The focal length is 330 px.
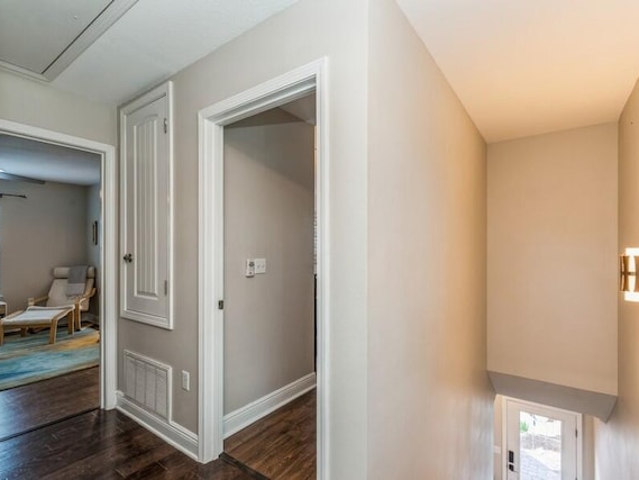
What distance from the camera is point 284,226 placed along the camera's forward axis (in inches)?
112

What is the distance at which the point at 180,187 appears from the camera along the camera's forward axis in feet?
7.13

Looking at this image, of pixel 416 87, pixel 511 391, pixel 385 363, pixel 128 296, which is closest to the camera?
pixel 385 363

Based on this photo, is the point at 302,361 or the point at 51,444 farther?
the point at 302,361

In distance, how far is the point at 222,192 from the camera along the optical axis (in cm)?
211

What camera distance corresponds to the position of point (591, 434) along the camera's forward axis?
170 inches

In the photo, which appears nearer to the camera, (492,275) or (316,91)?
(316,91)

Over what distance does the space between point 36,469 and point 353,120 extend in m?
2.69

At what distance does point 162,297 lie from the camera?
7.49ft

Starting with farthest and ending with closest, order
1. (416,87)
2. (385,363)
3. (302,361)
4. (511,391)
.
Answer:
(511,391) → (302,361) → (416,87) → (385,363)

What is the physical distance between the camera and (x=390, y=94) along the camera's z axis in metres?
1.52

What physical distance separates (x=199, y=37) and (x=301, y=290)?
2068mm

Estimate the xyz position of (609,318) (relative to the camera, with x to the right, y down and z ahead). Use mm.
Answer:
(2705, 735, 3165)

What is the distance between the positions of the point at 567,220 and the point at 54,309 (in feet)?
22.8

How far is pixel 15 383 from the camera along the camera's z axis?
10.4ft

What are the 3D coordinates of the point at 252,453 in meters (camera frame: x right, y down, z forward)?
(-0.44, 1.39, 2.14)

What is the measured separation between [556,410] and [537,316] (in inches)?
95.7

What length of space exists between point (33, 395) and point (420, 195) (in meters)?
3.76

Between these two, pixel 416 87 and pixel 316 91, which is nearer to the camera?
pixel 316 91

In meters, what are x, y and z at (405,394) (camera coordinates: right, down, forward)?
(0.43, 0.77, 1.67)

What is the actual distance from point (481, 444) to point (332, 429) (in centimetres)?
269

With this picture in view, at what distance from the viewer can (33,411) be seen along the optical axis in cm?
262

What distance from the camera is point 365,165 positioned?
135 centimetres
